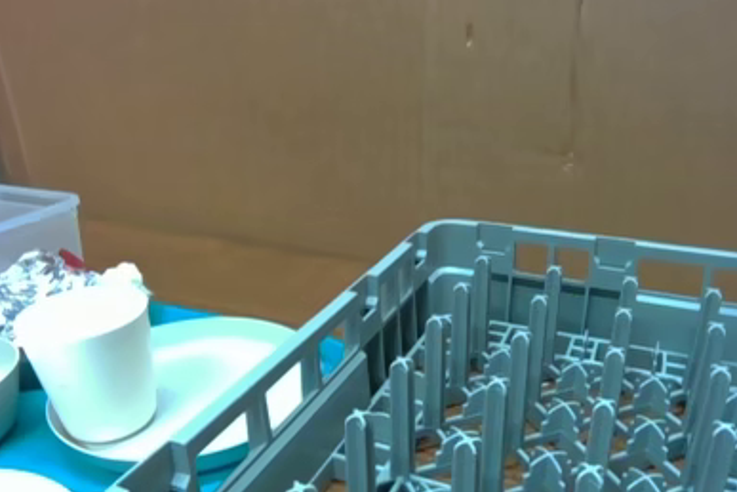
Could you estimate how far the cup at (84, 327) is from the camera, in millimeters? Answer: 370
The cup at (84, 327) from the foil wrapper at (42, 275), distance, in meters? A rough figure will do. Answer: 0.13
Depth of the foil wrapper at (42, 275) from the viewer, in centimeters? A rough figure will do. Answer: 47
